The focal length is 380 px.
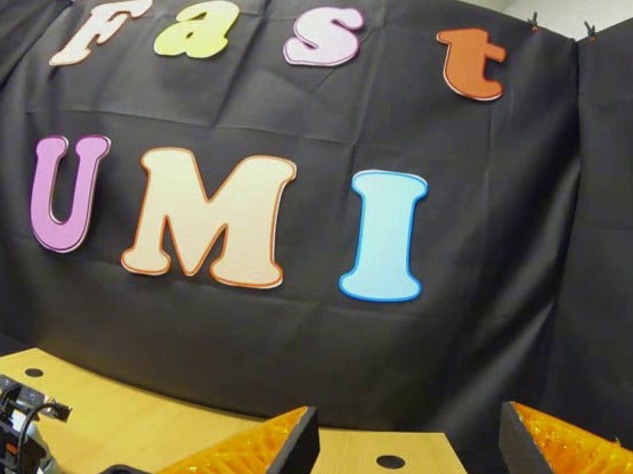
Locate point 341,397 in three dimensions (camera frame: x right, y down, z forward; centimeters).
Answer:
(3.7, 38.7, 71.6)

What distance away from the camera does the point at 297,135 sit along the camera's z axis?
0.78 m

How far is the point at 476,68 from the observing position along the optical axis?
31.76 inches

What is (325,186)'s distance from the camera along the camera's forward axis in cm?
76.6

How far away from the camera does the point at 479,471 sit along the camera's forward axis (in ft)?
2.31

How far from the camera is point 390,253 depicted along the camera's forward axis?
749 mm

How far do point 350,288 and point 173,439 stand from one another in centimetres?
51.7

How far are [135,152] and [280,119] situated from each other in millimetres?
355

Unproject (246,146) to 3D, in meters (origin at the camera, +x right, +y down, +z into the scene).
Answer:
(-0.161, -0.222, 0.777)

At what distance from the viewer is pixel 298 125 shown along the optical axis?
78.7cm

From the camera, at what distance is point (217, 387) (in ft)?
2.35

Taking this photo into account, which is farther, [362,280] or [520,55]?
[520,55]

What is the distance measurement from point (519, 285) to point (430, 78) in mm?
629

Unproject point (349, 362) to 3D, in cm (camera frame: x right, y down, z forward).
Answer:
(5.9, 29.8, 72.1)

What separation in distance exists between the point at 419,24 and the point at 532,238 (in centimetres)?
73.8

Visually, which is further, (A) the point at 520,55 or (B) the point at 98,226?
(A) the point at 520,55

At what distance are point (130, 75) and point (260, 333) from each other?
812 mm

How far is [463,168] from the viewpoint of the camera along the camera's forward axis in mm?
780

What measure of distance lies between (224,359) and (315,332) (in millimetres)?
210

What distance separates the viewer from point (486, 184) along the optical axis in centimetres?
77.4

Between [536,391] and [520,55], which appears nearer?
[536,391]
